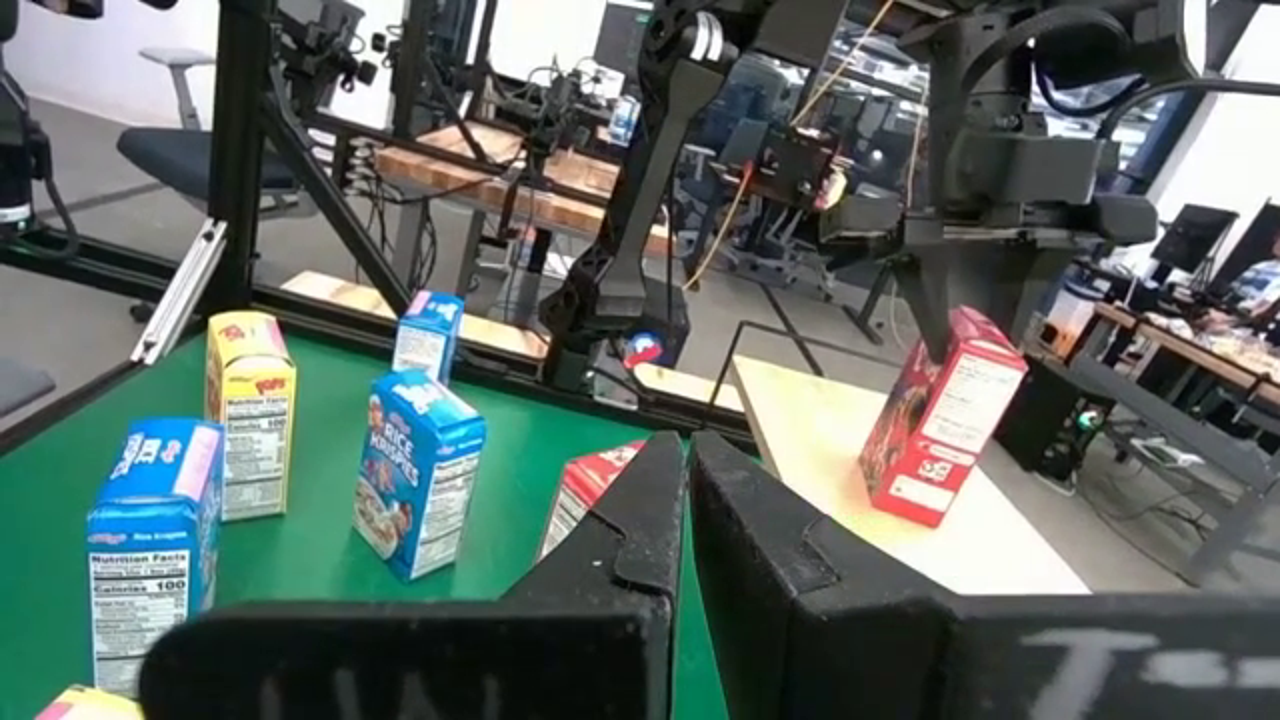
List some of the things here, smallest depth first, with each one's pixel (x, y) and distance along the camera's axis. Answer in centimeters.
blue cereal box: [153, 523], 28.0 cm
red cereal box: [937, 421], 39.0 cm
yellow cereal box: [251, 375], 39.6 cm
blue cereal box: [421, 455], 40.4 cm
wooden workbench: [811, 433], 49.2 cm
blue cereal box: [427, 339], 52.2 cm
wooden workbench: [481, 331], 81.3 cm
black office chair: [179, 159], 202.2 cm
black computer tower: [1051, 421], 311.7 cm

